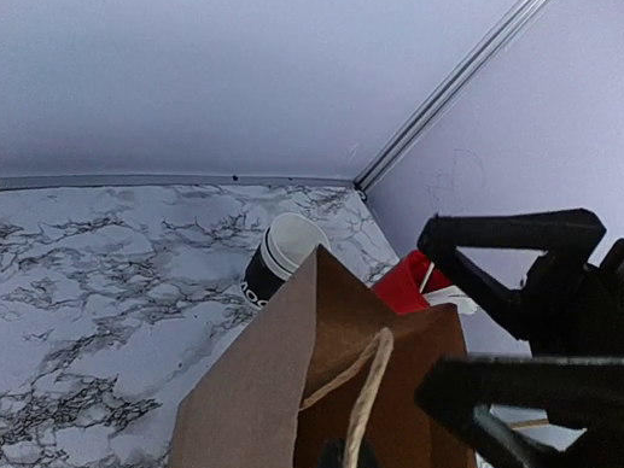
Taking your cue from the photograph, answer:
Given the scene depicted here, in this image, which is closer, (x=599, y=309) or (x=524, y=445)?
(x=524, y=445)

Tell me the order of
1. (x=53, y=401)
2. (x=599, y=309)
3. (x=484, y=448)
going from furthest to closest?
(x=53, y=401) → (x=599, y=309) → (x=484, y=448)

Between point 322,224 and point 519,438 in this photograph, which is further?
point 322,224

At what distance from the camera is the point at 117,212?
532 millimetres

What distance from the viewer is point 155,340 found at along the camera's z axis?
452 mm

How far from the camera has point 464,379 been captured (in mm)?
86

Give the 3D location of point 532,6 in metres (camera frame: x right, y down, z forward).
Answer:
(0.418, -0.447, 0.625)

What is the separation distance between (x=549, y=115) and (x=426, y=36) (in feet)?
0.89

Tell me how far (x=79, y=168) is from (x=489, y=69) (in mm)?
763

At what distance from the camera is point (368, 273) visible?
747mm

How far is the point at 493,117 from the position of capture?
0.73 meters

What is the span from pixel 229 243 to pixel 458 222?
0.50 meters

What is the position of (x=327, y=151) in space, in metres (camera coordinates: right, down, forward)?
(0.031, -0.167, 0.816)

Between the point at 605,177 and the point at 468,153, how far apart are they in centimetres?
28.3

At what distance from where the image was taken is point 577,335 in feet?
0.46

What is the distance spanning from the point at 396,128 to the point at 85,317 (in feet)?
2.30

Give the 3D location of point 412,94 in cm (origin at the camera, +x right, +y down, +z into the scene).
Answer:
(19.8, -28.2, 77.3)

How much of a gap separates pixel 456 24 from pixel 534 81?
0.603 ft

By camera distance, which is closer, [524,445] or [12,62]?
[524,445]

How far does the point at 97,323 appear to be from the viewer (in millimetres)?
423

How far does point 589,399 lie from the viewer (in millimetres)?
74

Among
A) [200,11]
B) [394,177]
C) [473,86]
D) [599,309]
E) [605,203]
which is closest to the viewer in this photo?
[599,309]

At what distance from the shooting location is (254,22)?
487 mm
